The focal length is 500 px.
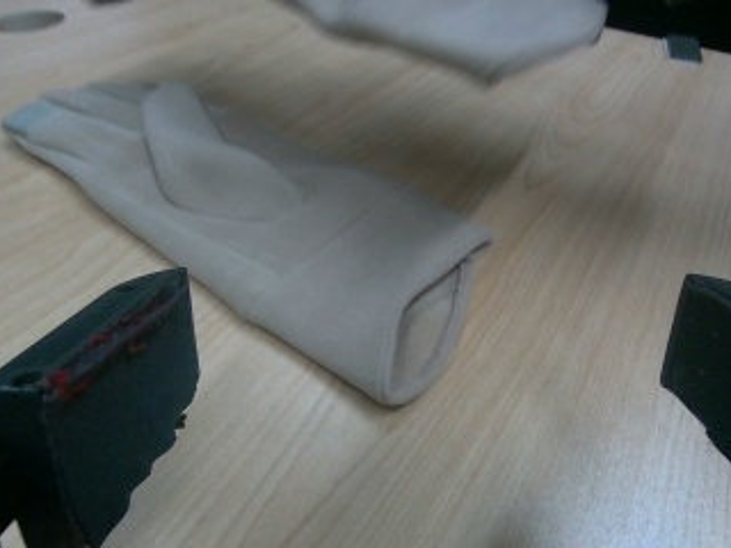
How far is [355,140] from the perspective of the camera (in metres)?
0.253

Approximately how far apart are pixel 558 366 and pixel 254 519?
0.325 feet

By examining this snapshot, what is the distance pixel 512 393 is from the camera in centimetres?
14.8

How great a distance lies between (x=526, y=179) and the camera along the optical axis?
0.228m

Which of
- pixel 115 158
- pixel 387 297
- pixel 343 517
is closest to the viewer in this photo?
pixel 343 517

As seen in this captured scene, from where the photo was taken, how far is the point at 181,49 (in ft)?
1.111

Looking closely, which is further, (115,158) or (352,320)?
(115,158)

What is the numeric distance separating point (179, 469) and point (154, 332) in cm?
7.1

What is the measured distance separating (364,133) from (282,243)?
0.093 meters

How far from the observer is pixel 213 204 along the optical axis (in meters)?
0.214

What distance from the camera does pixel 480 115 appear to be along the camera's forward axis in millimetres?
272

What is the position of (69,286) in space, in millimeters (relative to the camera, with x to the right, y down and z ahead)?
(-106, 4, 180)

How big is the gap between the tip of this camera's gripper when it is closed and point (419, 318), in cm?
5.7

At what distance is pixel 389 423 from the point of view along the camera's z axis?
0.142 meters

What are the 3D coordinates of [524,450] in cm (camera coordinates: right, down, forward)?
(4.4, 4.9, 13.5)

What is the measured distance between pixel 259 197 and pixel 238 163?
2.9cm

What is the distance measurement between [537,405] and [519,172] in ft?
0.411

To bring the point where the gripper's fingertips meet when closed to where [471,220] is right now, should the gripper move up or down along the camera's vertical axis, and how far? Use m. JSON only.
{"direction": "up", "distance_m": 0.030}

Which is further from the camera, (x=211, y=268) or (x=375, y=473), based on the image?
(x=211, y=268)

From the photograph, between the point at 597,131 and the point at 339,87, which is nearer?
the point at 597,131

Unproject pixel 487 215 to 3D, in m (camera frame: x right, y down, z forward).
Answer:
(0.052, -0.025, 0.209)

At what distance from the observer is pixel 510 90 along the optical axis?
296mm

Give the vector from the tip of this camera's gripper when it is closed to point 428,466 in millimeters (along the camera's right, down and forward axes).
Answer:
(3, 44, 19)

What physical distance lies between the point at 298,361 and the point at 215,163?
12.0 centimetres

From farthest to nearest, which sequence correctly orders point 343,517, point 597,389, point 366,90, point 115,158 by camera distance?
point 366,90
point 115,158
point 597,389
point 343,517

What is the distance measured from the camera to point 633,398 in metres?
0.147

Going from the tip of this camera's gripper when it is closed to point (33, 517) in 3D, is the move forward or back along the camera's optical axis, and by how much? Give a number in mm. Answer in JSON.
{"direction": "back", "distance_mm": 51}
